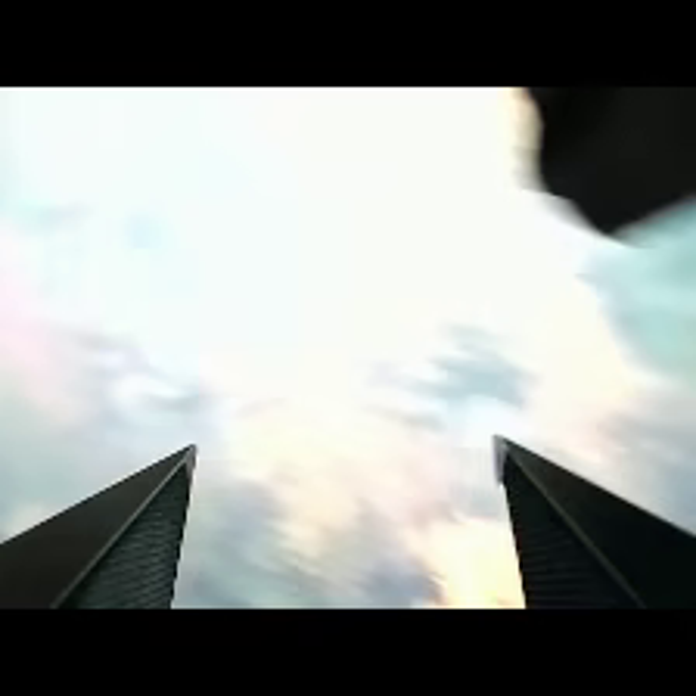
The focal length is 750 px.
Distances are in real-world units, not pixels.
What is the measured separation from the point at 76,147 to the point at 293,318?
0.422 ft

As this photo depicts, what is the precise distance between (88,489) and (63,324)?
8.0cm

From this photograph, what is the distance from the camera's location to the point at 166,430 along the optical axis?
354mm

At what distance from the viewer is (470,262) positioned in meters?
0.326

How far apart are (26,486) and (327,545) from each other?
0.149 meters

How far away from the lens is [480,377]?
1.071 feet

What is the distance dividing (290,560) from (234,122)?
203mm

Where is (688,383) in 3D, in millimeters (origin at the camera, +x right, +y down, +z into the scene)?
(155, 10, 317)

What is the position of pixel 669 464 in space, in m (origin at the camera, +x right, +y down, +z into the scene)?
(0.148, 0.045, 0.320)

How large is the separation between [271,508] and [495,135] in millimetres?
194

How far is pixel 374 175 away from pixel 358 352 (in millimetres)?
79

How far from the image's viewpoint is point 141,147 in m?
0.345

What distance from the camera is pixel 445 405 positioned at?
1.083 ft

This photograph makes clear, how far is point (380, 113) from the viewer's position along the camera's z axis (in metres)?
0.324

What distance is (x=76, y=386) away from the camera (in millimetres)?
359

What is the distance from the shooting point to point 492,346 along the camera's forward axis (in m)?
0.325

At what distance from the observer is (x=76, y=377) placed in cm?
35.9

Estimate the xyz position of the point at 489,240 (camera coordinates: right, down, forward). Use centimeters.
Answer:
(7.2, -5.2, 32.5)
